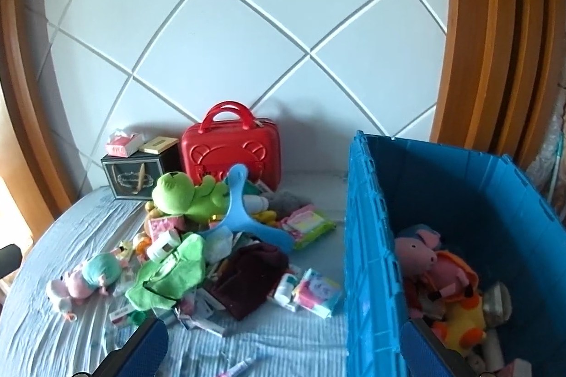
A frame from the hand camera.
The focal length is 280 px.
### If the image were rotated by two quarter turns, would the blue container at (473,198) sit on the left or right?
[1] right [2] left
2

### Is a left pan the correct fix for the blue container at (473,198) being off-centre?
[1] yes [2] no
2

